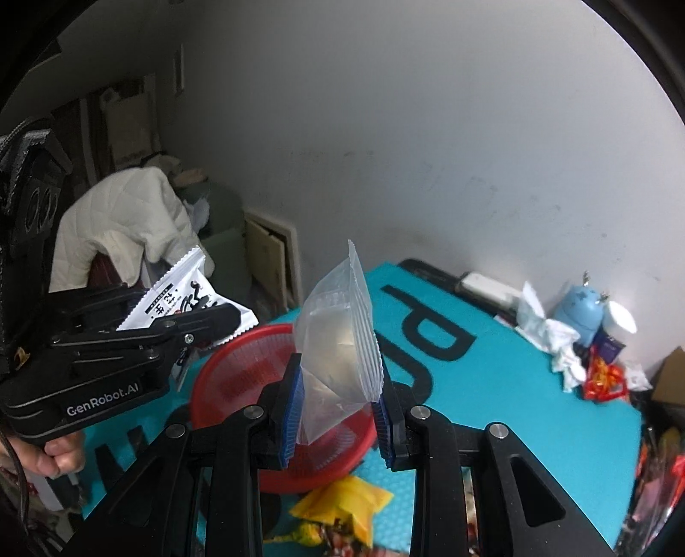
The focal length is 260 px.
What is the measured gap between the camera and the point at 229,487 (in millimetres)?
45

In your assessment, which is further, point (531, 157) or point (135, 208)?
point (135, 208)

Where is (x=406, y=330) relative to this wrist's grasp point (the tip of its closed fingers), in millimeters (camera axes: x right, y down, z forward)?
(95, 16, 230)

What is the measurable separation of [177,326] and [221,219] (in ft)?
3.434

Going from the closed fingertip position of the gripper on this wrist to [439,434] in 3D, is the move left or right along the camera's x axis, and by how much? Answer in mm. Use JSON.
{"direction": "right", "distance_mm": 28}

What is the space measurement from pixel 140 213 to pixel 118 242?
0.101 metres

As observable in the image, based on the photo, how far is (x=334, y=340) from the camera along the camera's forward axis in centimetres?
11.1

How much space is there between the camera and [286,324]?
0.941ft

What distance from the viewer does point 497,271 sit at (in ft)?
1.388

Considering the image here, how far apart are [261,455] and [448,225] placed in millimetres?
498

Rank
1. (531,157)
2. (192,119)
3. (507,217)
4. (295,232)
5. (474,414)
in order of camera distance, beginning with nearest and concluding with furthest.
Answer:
(474,414) → (531,157) → (507,217) → (295,232) → (192,119)

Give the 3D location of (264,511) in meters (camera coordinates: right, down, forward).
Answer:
(-0.066, 0.198, 0.171)

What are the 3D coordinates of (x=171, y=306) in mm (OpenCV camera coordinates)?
(-100, 8, 136)

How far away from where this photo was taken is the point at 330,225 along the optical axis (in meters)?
0.720

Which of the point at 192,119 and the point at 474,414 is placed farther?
the point at 192,119

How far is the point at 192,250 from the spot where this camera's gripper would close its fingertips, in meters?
0.109

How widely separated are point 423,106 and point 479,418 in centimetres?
50.5

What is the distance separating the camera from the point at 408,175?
47.9cm

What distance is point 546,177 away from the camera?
28.5 cm

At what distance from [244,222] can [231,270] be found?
0.215 metres

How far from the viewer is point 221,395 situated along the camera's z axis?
24.4 cm

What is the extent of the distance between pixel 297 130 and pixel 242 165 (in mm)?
423

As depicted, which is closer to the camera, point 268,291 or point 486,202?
point 486,202

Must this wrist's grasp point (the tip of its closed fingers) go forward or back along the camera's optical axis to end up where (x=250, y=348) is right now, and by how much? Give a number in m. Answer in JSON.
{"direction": "forward", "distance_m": 0.149}

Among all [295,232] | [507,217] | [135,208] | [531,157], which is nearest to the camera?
[531,157]

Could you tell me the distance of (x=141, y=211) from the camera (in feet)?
1.517

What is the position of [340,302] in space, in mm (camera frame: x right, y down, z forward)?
(1, 4, 121)
